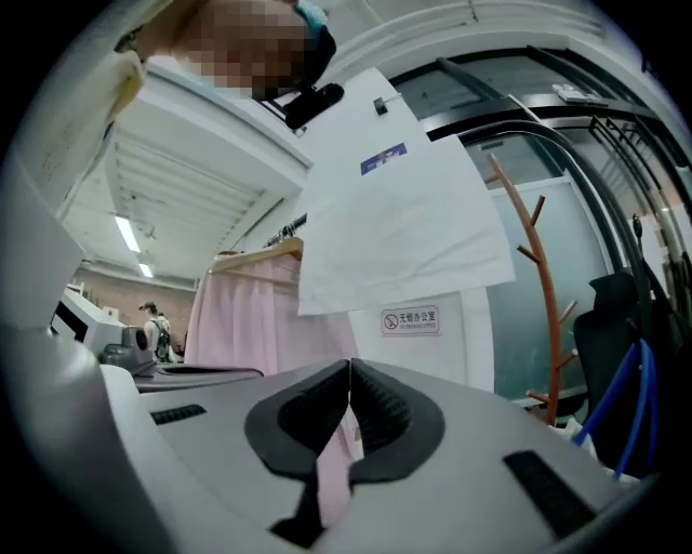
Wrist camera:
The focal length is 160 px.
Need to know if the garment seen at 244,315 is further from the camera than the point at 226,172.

No

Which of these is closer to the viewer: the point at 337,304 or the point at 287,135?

The point at 337,304

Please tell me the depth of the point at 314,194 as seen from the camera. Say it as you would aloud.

One hundred twenty centimetres

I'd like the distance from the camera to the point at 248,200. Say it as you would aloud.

One hundred seventy centimetres

